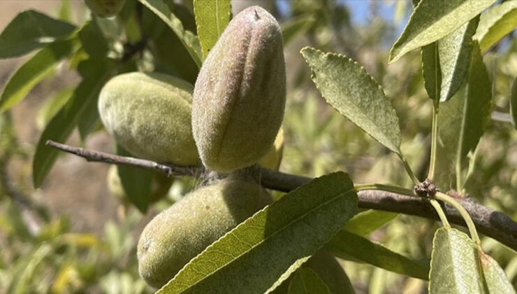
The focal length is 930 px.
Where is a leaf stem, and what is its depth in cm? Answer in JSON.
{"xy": [434, 140], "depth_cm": 21.8}
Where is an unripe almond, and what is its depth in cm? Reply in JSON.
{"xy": [239, 93], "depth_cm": 18.9}
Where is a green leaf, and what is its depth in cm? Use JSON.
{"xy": [466, 113], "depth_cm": 22.9}
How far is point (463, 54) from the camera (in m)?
0.210
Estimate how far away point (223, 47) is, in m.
0.191
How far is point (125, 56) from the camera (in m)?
0.293
